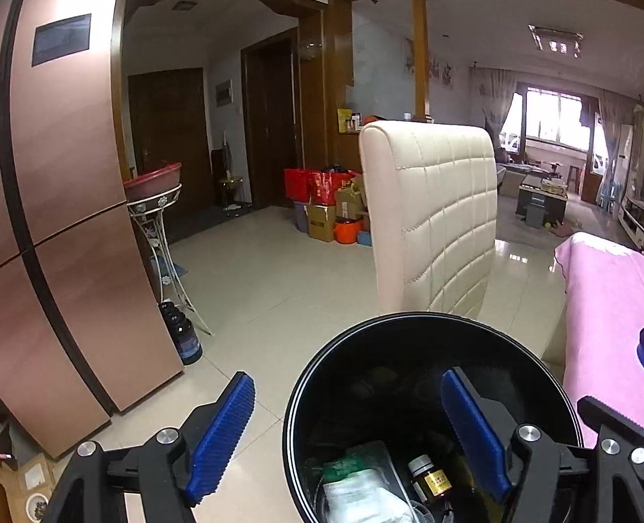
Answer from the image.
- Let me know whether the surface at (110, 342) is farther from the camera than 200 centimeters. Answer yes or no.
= no
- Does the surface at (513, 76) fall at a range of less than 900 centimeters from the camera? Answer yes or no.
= yes
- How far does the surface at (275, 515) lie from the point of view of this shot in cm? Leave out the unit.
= 68
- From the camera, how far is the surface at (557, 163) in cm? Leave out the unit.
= 414
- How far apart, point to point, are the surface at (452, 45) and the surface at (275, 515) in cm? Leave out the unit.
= 548
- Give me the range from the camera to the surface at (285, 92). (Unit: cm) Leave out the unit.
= 307
